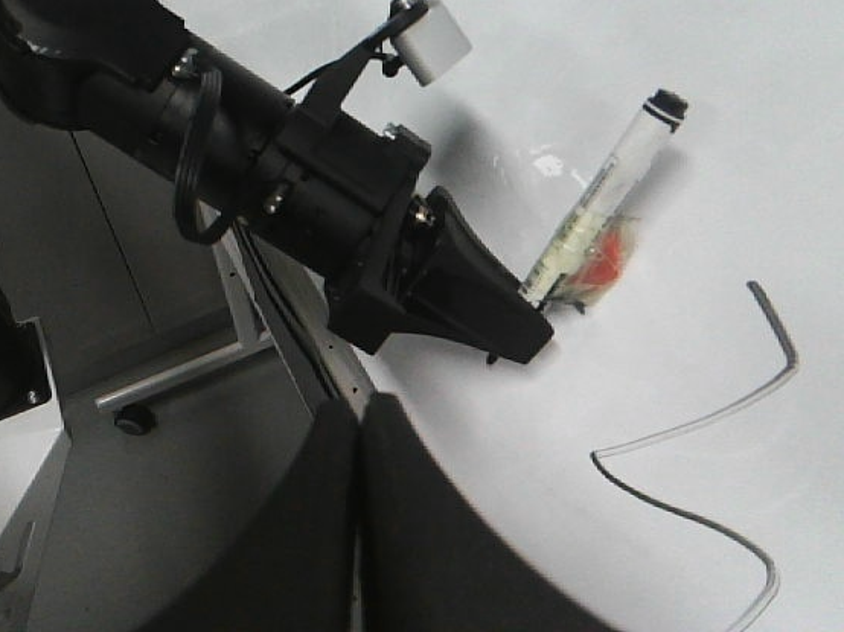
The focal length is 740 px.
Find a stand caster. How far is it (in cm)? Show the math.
Position in the image: (136, 421)
Endpoints: (115, 419), (156, 419)
Apparent size = 156 - 115 = 41 px
Physical size ~ 7.3 cm
Distance = focal length * physical size / apparent size = 740 * 7.3 / 41 = 131.8 cm
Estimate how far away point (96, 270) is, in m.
1.277
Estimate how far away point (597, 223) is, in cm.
30.1
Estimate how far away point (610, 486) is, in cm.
30.0
